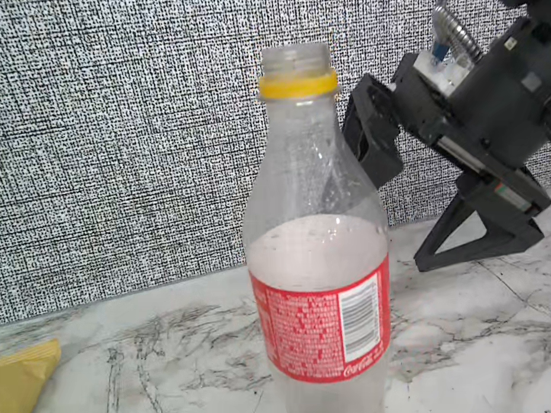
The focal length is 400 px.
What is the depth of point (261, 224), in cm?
14.4
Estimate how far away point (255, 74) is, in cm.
46.1
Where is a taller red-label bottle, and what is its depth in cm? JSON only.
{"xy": [313, 213], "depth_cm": 14.3}
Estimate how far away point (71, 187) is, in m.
0.449
